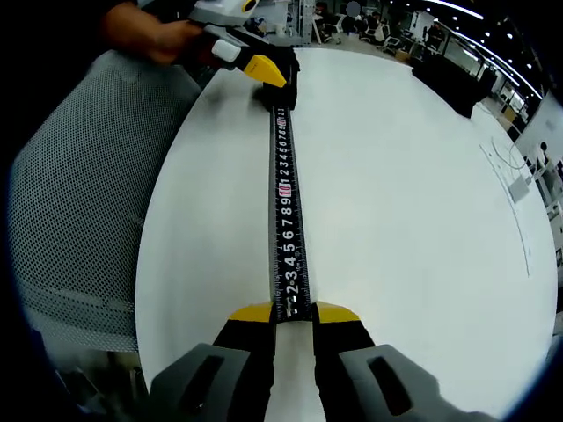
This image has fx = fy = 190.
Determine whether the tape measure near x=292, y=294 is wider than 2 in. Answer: no
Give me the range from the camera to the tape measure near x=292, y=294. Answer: approx. 11.7 cm
